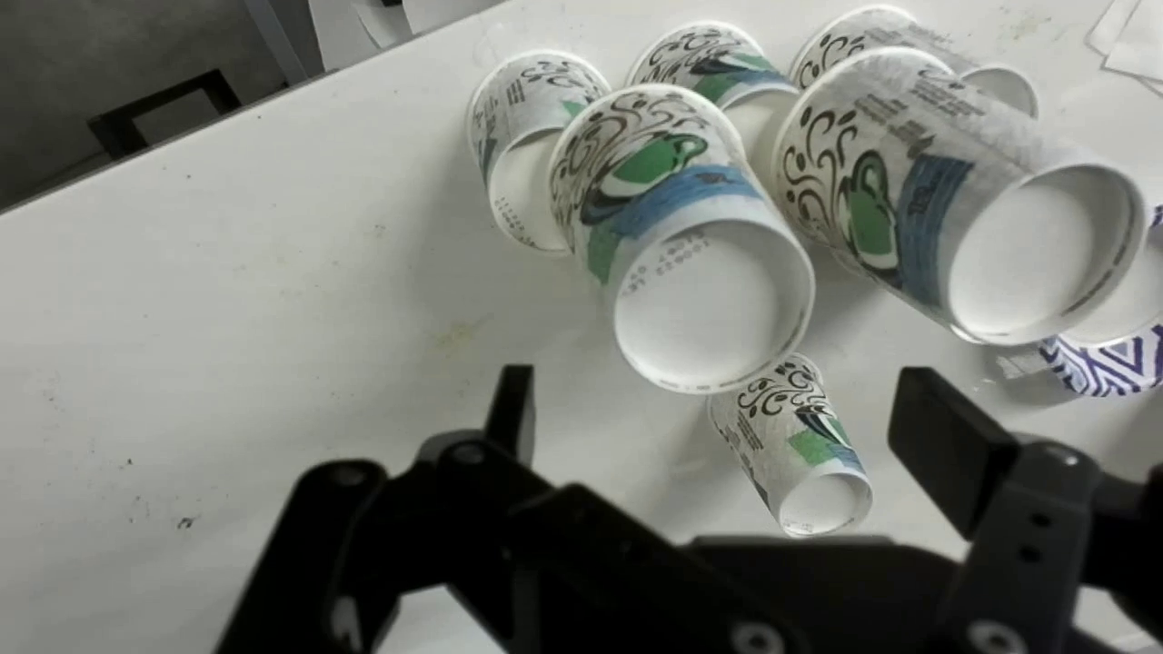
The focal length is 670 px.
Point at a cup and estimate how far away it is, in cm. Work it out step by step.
Position in the image: (688, 251)
Edges: (597, 284), (762, 190)
Size in pixels = √((762 − 597)² + (284 − 190)²) = 190 px
Physical size ≈ 5.8 cm
Distance = focal length × physical size / size in pixels = 670 × 5.8 / 190 = 20.5 cm
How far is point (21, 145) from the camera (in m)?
1.119
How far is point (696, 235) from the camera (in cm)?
18.9
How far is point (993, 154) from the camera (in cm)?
19.4
